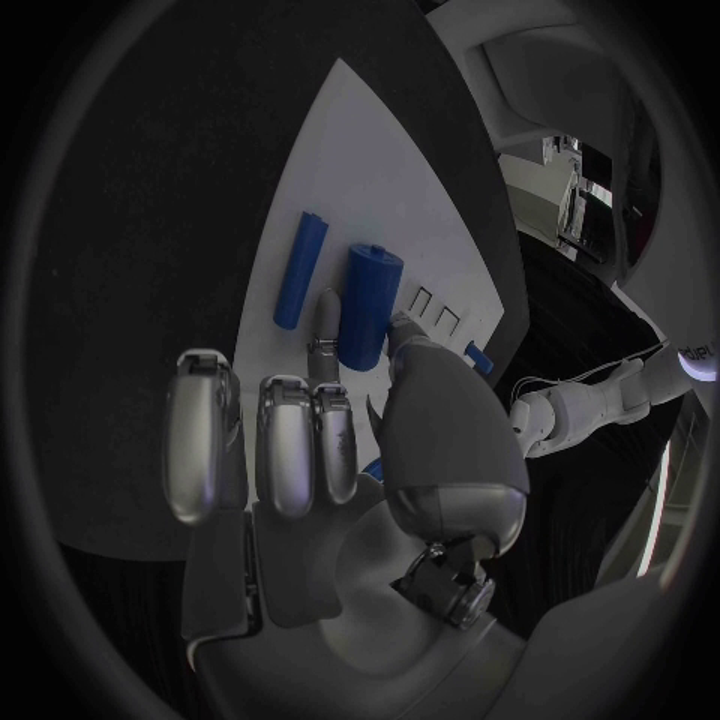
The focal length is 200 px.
<question>The thinner blue rod at pixel 299,270 — depth? No need to be exact.</question>
<answer>approximately 0.10 m</answer>
<question>How much distance separates the camera from the thick blue cylinder at pixel 365,303? No need to be exact.</question>
<answer>approximately 0.11 m</answer>
<question>Does the thinner blue rod at pixel 299,270 measure wider than 0.03 m across? Yes or no?</question>
<answer>no</answer>
